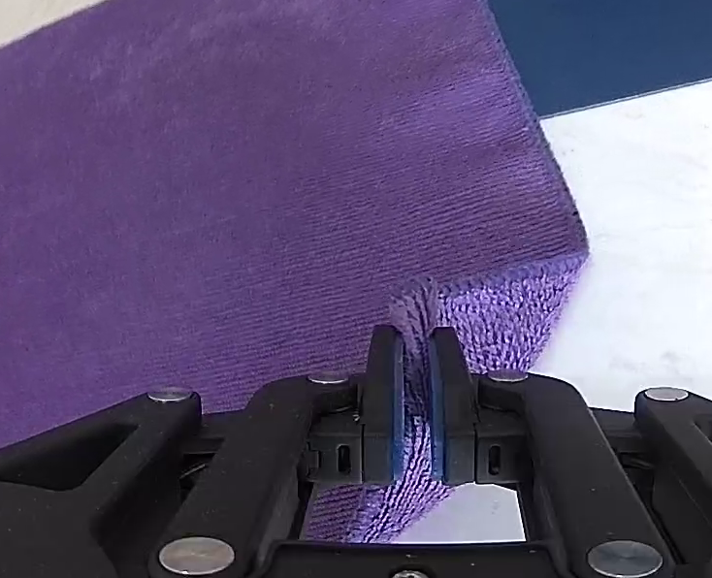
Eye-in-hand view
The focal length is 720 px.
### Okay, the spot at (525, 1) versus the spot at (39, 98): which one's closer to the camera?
the spot at (525, 1)

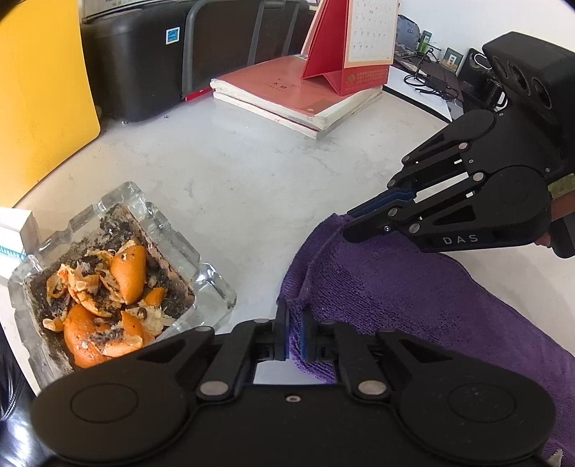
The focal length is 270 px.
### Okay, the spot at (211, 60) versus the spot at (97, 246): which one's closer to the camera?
the spot at (97, 246)

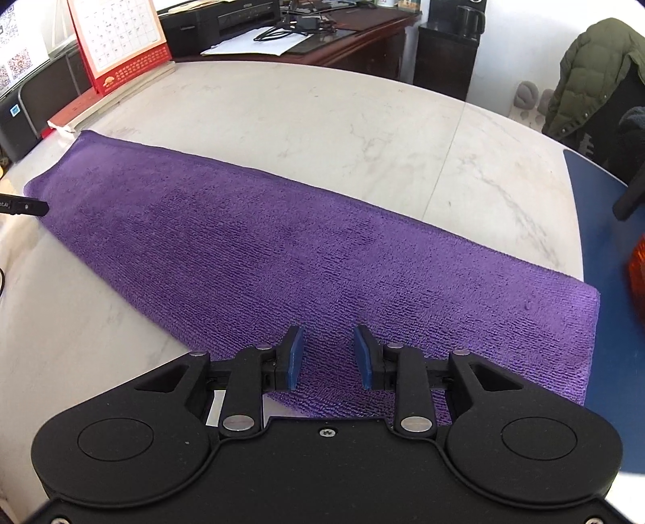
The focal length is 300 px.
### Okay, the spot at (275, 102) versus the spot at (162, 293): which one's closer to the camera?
the spot at (162, 293)

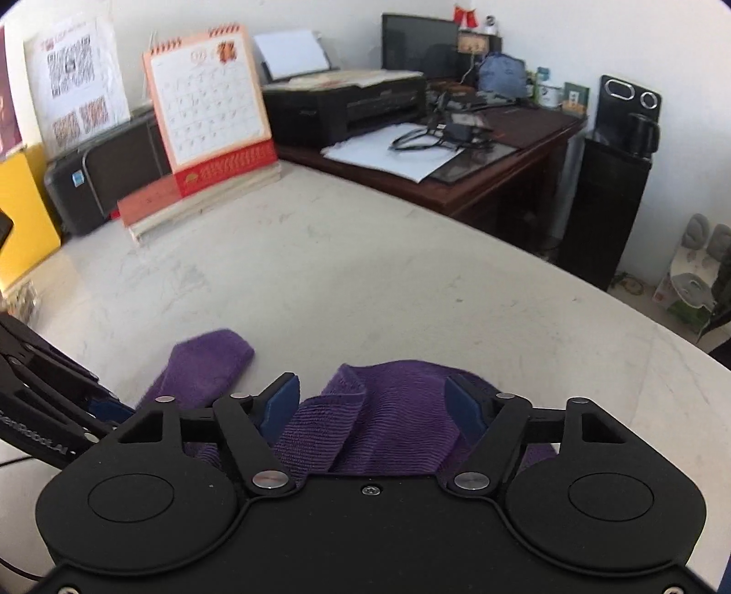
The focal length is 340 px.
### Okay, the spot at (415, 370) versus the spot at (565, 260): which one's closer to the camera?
the spot at (415, 370)

